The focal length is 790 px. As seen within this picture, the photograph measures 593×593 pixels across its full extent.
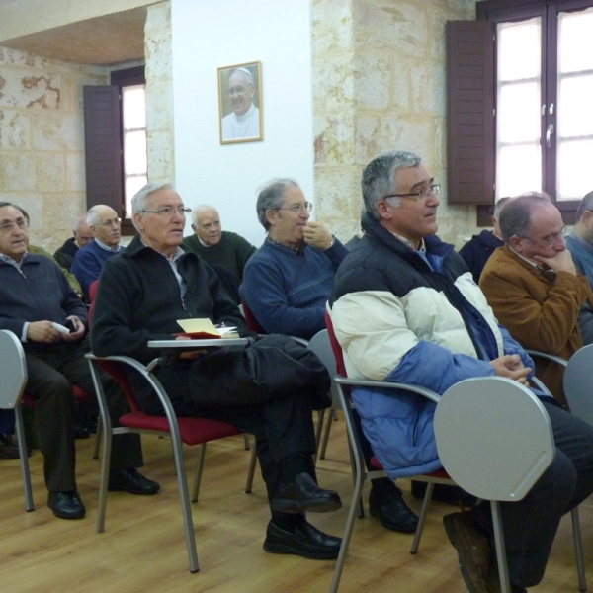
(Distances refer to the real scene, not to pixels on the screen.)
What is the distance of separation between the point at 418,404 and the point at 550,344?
2.25 feet

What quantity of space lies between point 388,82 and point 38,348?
3.07 metres

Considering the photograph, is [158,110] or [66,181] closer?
[158,110]

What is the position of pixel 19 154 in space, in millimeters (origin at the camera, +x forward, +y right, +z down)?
(7355, -2579, -1319)

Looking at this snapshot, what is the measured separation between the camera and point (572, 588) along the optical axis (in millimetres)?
2145

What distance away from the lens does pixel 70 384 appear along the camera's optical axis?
9.82 feet

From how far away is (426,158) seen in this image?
18.2 ft

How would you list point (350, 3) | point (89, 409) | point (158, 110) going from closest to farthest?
point (89, 409) → point (350, 3) → point (158, 110)

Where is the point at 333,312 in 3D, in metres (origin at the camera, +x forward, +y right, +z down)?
(2.07, 0.10, 0.04)

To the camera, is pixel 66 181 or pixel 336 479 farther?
pixel 66 181

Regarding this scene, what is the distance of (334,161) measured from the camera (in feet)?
16.9

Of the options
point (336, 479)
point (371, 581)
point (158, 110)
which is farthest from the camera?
point (158, 110)

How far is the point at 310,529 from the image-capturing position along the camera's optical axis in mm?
2434

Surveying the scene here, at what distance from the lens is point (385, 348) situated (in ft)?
6.48

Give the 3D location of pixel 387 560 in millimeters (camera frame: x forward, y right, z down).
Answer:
(2355, 272, 787)

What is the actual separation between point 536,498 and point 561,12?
14.8 feet

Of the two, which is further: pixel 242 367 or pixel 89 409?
pixel 89 409

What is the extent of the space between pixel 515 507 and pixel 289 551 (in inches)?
35.2

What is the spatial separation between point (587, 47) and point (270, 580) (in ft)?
14.5

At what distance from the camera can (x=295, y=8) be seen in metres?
5.24

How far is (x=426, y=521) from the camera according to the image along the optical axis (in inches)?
105

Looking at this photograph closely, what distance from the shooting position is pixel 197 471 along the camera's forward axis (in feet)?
9.89

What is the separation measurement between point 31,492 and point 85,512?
24 cm
